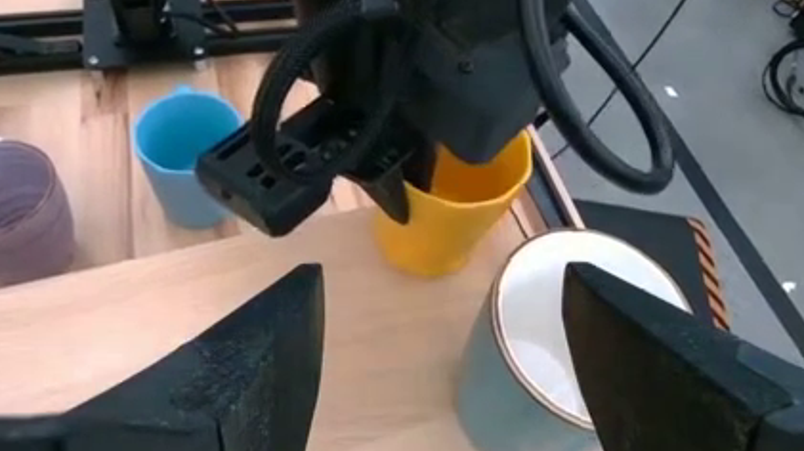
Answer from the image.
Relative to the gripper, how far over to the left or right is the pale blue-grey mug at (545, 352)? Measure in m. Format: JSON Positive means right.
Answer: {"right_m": 0.054}
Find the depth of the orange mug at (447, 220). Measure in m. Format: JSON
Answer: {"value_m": 0.339}
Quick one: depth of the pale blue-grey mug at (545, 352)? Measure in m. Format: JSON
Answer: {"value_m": 0.260}
